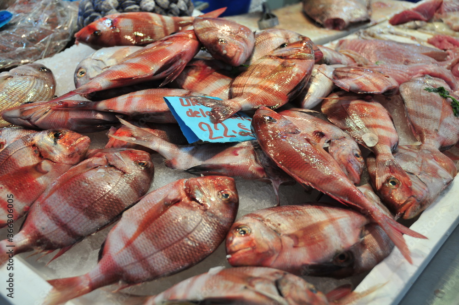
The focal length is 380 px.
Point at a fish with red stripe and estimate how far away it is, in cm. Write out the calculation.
Location: (319, 170)
Endpoints: (254, 116), (411, 260)
Apparent span = sqrt((411 - 254)**2 + (260 - 116)**2) = 213 px
Physical span ~ 28.2 cm
Depth = focal length * physical span / apparent span = 380 * 28.2 / 213 = 50.3 cm
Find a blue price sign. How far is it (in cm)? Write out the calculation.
Location: (204, 126)
Endpoints: (164, 100), (254, 138)
Apparent span = sqrt((254 - 164)**2 + (138 - 100)**2) = 98 px
Physical span ~ 14.3 cm
Depth = focal length * physical span / apparent span = 380 * 14.3 / 98 = 55.4 cm
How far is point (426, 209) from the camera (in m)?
0.549
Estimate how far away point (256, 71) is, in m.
0.650
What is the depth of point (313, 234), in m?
0.461
